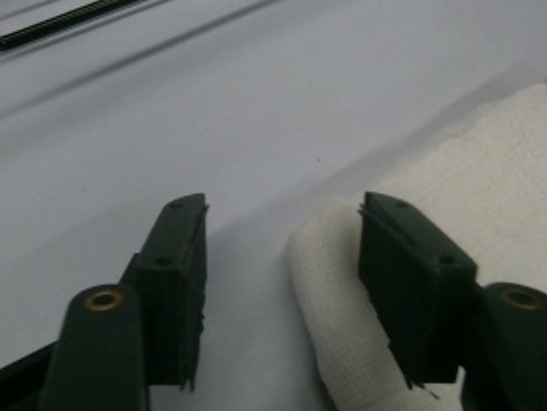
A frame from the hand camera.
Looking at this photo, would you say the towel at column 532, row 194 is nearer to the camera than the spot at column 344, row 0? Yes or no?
yes

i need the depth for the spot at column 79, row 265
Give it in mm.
around 112 mm

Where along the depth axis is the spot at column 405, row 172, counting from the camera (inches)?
around 4.3 in

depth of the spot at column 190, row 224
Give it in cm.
around 8.5 cm

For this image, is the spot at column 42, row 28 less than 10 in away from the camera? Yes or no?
yes

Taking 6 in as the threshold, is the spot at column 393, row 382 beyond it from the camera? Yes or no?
no

